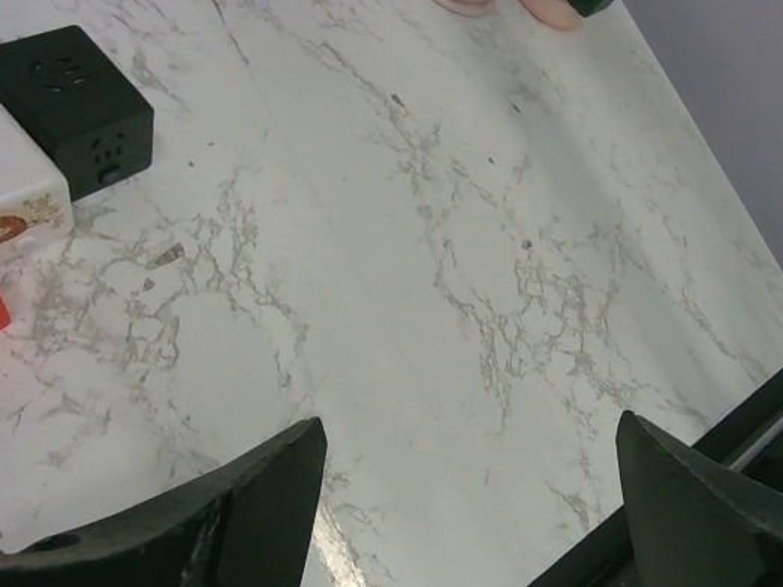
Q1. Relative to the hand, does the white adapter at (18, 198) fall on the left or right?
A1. Left.

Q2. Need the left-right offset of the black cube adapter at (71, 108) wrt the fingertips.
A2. Left by 20.7 cm.

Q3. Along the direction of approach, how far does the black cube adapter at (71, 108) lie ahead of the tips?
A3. 21.0 cm.

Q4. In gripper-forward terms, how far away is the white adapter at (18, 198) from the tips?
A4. 15.8 cm.

